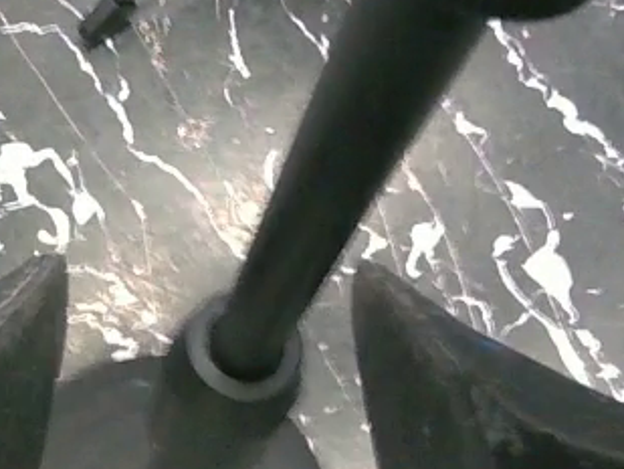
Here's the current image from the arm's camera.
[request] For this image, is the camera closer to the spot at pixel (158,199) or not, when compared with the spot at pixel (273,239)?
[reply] Nope
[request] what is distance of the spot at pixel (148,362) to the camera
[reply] About 10.8 inches
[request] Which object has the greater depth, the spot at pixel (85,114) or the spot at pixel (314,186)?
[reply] The spot at pixel (85,114)
